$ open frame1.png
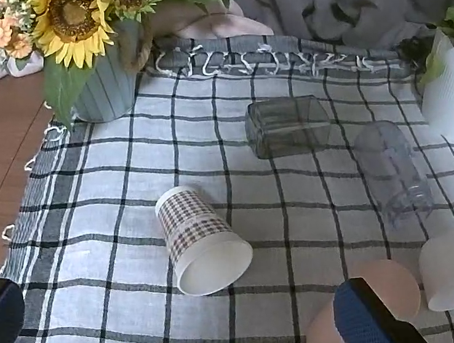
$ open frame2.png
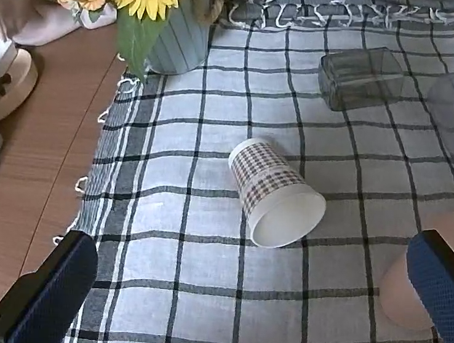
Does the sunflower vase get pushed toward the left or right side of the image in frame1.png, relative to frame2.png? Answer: left
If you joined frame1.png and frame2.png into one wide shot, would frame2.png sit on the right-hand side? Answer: no
